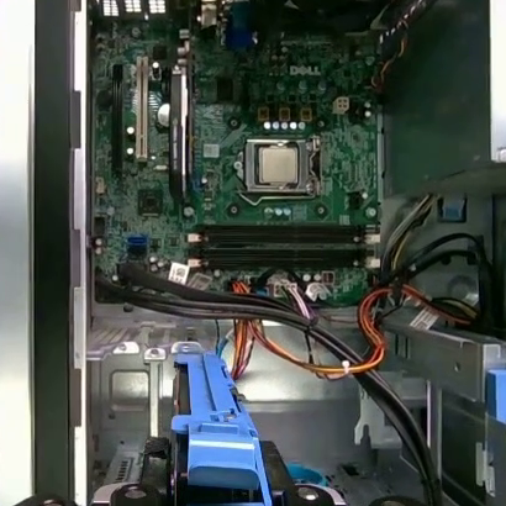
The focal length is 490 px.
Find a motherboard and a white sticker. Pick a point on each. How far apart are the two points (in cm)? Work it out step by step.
Motherboard: pixel (236, 147), depth ≈ 41.8 cm
White sticker: pixel (178, 273), depth ≈ 34.8 cm
Offset in the image plane ≈ 11.8 cm
Depth offset = 41.8 - 34.8 = 7.0 cm
Straight-line distance = √(offset in the image plane² + depth offset²) = √(11.8² + 7.0²) = 13.7 cm
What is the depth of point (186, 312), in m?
0.345
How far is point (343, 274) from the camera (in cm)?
41.9
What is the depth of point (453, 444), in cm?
31.9
